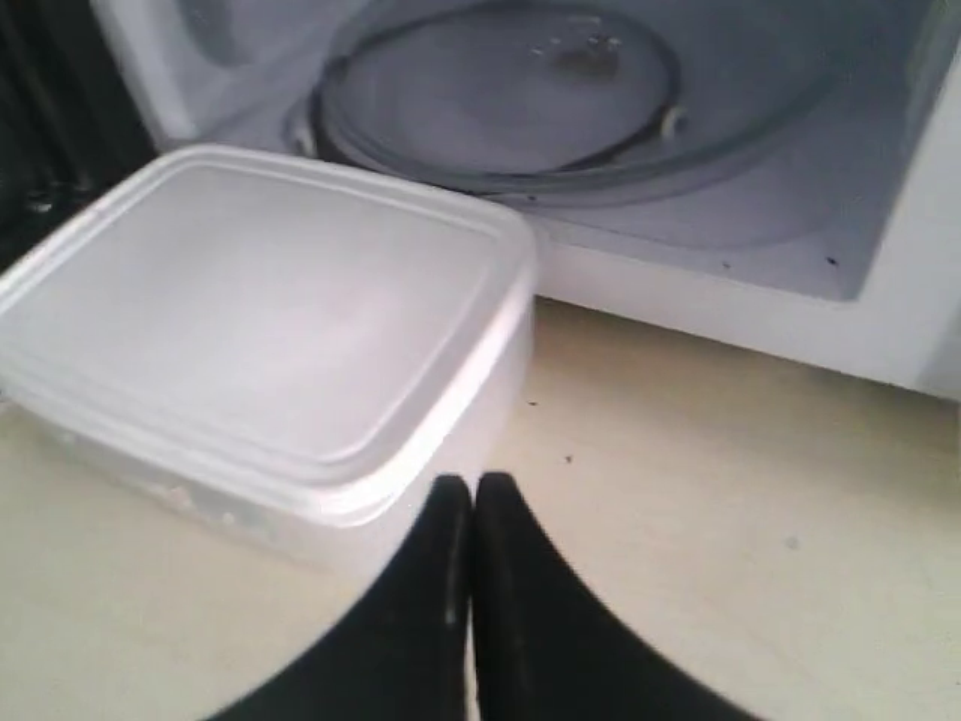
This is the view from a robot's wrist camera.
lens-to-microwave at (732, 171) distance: 29.3 centimeters
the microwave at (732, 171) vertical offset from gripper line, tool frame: 2.8 centimeters up
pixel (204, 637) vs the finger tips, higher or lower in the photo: lower
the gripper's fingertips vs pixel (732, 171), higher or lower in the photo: lower
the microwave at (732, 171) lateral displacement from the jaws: 10.3 centimeters right
